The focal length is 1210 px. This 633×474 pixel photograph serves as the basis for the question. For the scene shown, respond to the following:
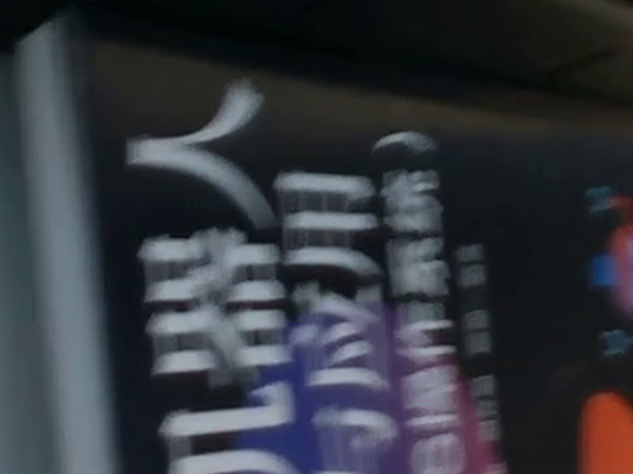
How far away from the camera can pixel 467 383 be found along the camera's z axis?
1.010 feet

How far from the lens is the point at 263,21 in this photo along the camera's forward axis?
0.927 feet

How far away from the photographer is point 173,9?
0.892 ft

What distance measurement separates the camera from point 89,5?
26.6 centimetres

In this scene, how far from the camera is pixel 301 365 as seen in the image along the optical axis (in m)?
0.27

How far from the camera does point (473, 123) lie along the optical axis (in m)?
0.33
